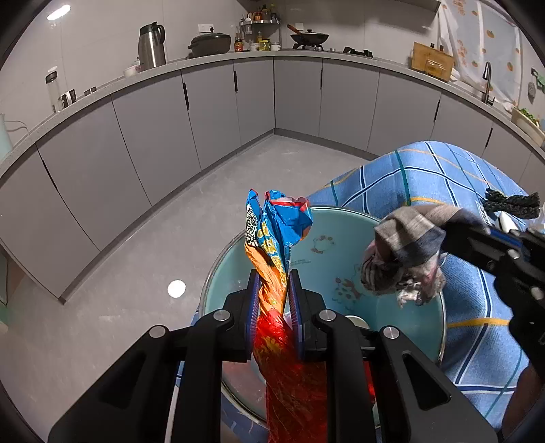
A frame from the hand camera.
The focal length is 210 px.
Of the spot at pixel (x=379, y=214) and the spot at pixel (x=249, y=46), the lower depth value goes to the spot at pixel (x=379, y=214).
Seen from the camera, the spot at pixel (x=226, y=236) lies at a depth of 99.8 centimetres.
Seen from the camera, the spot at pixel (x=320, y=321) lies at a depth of 7.4 centimetres.
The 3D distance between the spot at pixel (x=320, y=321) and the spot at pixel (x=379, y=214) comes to 25.1 centimetres.
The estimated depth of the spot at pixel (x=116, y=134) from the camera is 67.7 centimetres.
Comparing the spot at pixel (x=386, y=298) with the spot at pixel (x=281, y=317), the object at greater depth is the spot at pixel (x=386, y=298).
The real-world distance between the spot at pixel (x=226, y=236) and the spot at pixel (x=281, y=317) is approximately 92.7 centimetres.
